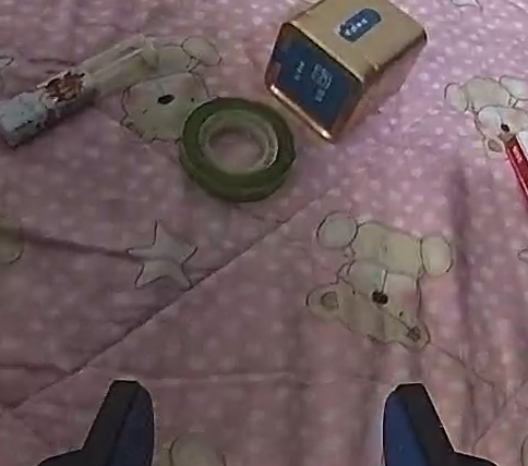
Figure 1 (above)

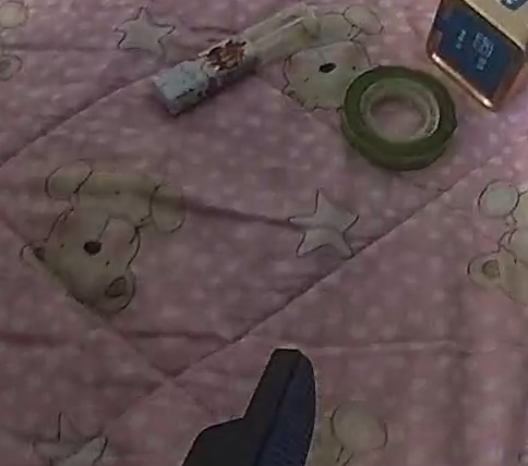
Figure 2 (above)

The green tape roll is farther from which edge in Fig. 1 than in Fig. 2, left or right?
right
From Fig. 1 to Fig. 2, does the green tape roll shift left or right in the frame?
right
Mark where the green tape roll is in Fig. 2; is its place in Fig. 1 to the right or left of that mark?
left
